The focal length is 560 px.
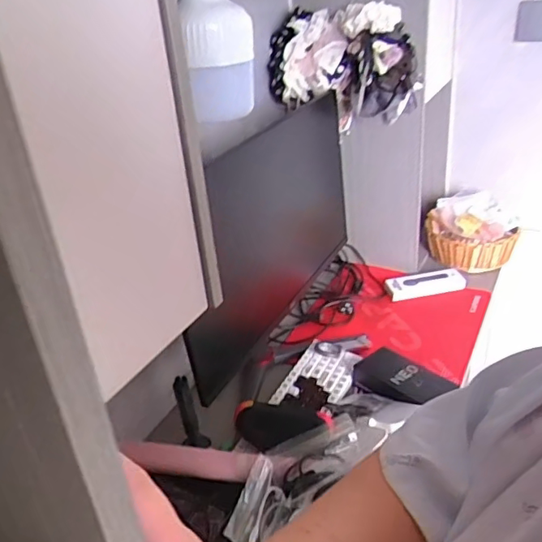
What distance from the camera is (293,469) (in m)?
0.827

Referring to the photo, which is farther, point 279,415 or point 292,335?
point 292,335

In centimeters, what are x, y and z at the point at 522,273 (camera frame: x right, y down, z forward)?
(58.3, 0.7, 129.4)

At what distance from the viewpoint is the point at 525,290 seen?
1.282 m

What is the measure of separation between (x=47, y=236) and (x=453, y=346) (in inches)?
45.07

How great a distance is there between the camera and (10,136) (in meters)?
0.142

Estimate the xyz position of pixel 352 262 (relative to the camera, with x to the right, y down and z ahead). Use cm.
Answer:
(21.8, -2.3, 148.9)

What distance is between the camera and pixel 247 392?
1.172 m

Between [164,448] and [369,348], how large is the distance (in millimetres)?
481

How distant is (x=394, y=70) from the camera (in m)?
1.074

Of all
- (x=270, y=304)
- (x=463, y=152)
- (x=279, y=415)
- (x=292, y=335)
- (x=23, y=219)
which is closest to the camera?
(x=23, y=219)

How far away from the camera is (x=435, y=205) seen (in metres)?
1.464

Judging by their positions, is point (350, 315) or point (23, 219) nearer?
point (23, 219)

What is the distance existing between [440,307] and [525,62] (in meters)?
0.576

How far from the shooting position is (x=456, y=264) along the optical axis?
4.553ft

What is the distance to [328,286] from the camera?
1409 mm

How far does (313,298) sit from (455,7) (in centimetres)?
72.2

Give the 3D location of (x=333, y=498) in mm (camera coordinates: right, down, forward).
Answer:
(41, 151, 371)

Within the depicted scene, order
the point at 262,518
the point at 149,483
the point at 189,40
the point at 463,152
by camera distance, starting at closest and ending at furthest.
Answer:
the point at 149,483
the point at 189,40
the point at 262,518
the point at 463,152

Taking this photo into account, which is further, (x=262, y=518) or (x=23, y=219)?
(x=262, y=518)

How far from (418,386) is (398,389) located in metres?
0.035

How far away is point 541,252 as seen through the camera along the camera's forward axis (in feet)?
4.367

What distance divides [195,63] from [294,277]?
1093 millimetres
